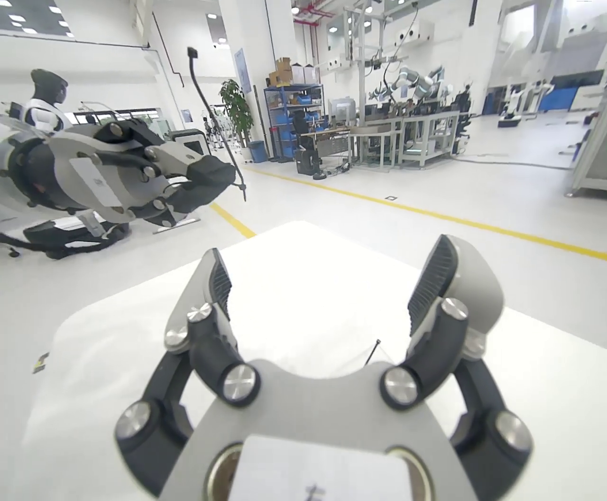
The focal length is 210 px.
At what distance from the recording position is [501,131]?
499.5cm

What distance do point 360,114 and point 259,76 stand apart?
227.7 centimetres

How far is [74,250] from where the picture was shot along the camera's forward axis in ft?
7.055

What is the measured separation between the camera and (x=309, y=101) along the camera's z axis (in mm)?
4645

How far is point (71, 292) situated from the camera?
164.9 centimetres

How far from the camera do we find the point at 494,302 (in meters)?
0.073

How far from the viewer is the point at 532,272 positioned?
4.396ft

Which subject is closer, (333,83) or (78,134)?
(78,134)

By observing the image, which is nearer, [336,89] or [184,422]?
[184,422]

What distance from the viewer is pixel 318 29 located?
5.571 meters

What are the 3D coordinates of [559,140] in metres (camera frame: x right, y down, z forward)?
(4.372, -1.726, 3.880)

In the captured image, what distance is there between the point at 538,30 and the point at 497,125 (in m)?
1.799

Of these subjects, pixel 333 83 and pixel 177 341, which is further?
pixel 333 83

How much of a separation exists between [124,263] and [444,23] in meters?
7.362

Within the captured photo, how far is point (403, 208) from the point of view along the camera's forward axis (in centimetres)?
235.1

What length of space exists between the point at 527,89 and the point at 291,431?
7570 mm

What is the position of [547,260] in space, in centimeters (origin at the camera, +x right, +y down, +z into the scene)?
(151.3, 17.2, 141.7)
